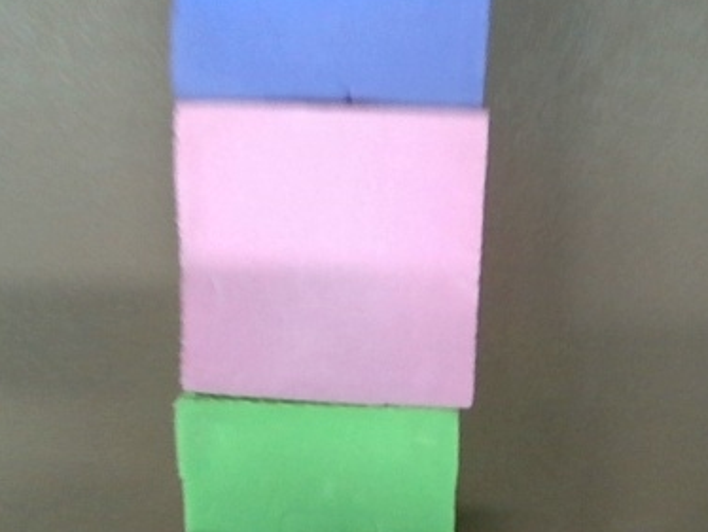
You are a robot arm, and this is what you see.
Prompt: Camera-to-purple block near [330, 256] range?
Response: 14.3 cm

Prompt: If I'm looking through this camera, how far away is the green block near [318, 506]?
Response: 15.1 cm

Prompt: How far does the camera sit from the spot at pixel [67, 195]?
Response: 20.8 cm

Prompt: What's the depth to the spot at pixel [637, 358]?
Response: 19.8 cm

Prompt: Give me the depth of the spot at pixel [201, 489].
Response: 15.2 cm

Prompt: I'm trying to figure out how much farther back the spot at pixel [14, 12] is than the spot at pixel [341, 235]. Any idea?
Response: 6.1 cm

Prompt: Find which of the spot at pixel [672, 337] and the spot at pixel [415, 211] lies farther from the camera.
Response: the spot at pixel [672, 337]

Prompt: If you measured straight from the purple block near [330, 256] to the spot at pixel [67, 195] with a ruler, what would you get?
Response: 10.1 cm

